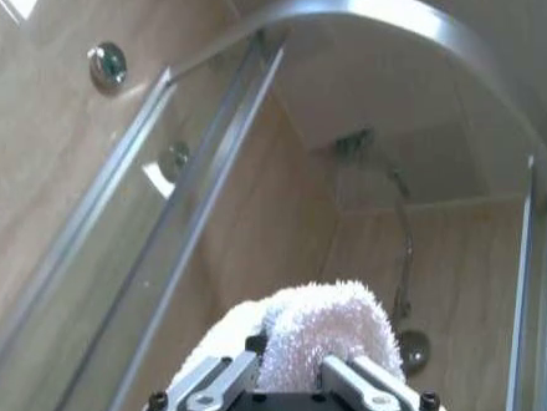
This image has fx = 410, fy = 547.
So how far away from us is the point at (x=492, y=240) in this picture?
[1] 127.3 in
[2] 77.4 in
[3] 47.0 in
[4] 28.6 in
3
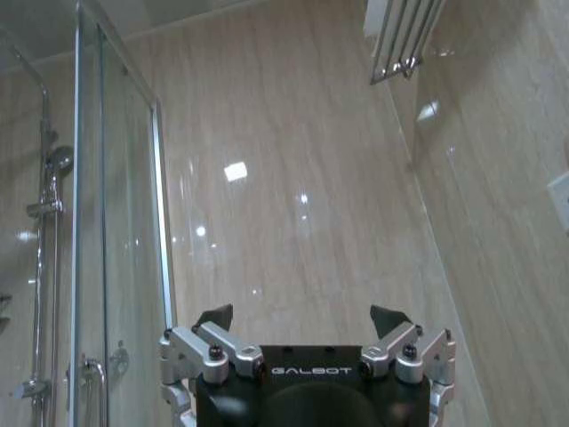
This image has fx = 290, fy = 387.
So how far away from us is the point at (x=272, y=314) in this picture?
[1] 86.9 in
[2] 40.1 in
2
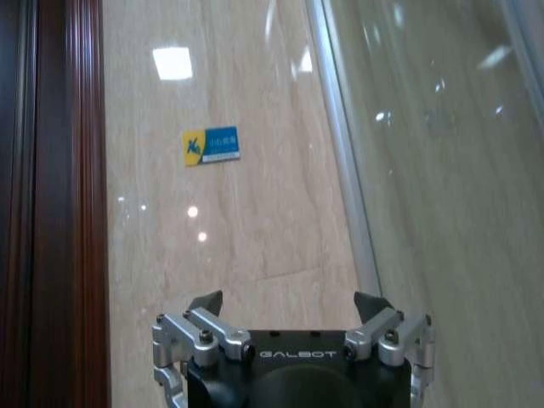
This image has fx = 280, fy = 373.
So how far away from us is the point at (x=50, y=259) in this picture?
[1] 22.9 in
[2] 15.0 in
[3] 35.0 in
1
